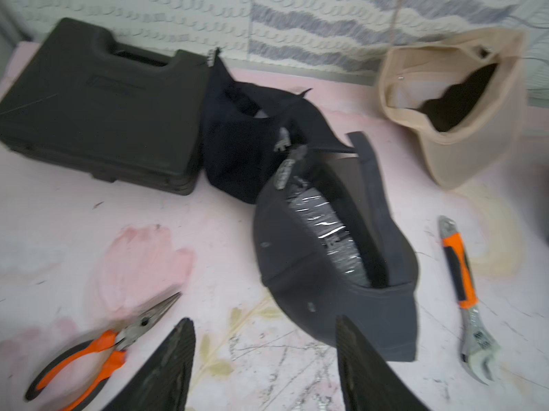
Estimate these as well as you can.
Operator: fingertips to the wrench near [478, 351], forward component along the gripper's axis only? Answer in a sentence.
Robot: For the fingertips to be even with the wrench, the arm must advance 12.0 cm.
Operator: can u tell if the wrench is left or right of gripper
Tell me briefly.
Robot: Measured against the claw, the wrench lies right.
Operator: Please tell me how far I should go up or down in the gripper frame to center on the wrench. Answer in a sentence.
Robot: The vertical component of the wrench's offset from the gripper axis, in the wrist image, is 21.0 cm down.
